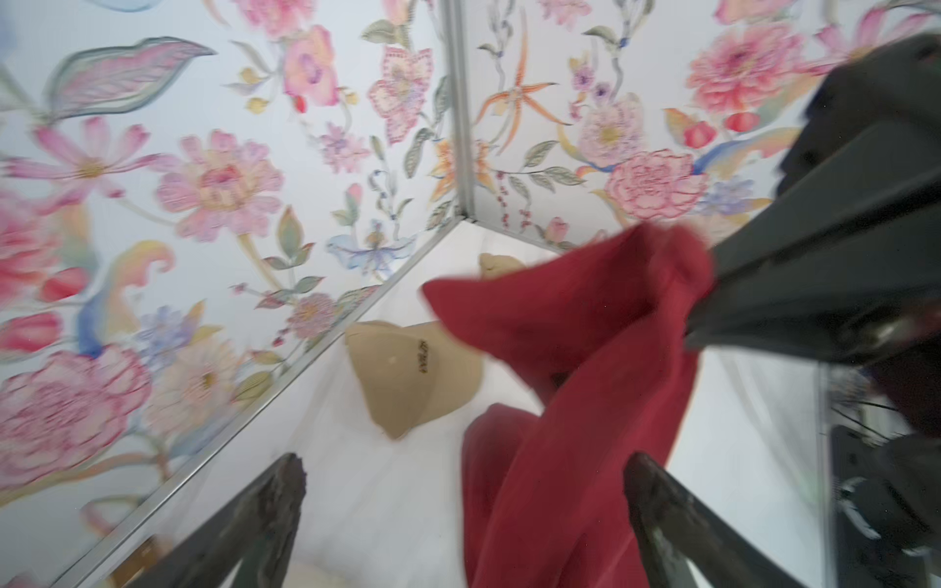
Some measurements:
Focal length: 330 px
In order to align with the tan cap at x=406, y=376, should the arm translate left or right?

left

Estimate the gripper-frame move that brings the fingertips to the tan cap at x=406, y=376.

85 mm to the left, 232 mm down and 305 mm forward

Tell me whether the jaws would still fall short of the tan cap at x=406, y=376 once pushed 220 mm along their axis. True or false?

true

